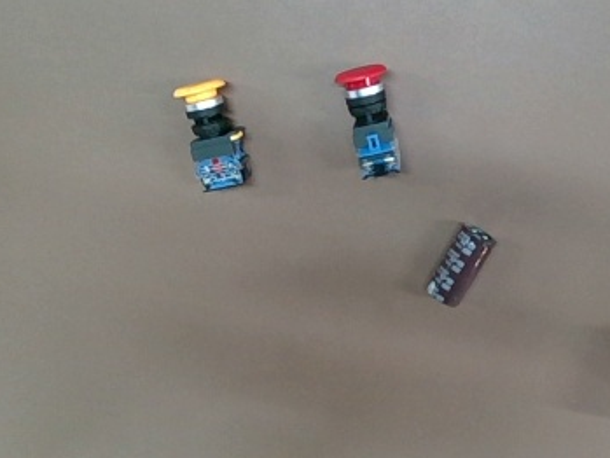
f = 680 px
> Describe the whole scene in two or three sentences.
Two mushroom-head push buttons, one with a yellow-orange cap and one with a red cap, lie on their sides near the top of a plain brownish-grey surface. A dark brown cylindrical component with pale markings, which looks like a capacitor, lies to the lower right of them. The rest of the surface is mostly empty.
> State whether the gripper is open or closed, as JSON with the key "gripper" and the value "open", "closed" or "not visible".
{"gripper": "not visible"}
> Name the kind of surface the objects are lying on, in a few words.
A plain, brownish-grey flat surface
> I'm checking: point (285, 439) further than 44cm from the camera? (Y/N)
Y.
